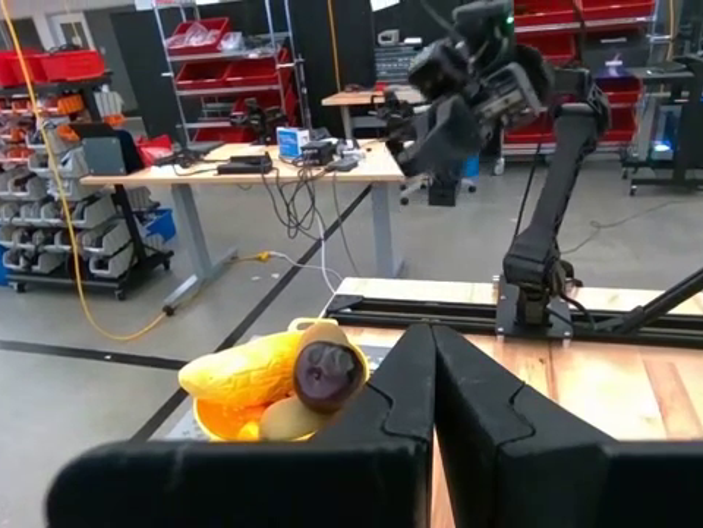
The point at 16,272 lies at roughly 3.2 m from the camera.
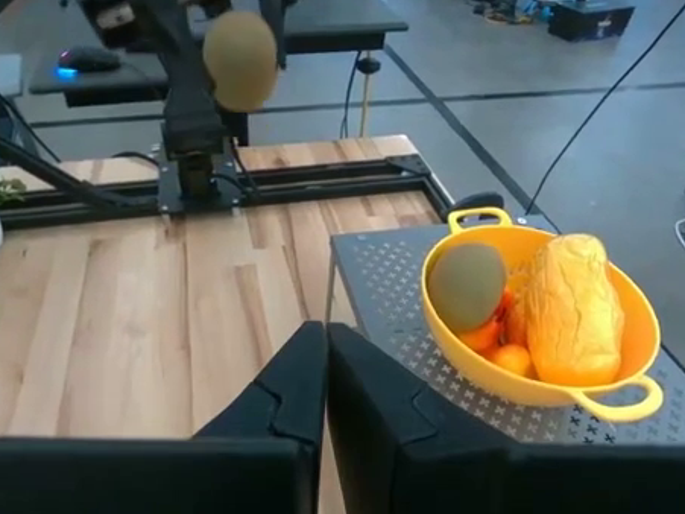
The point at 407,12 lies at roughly 4.5 m from the camera.
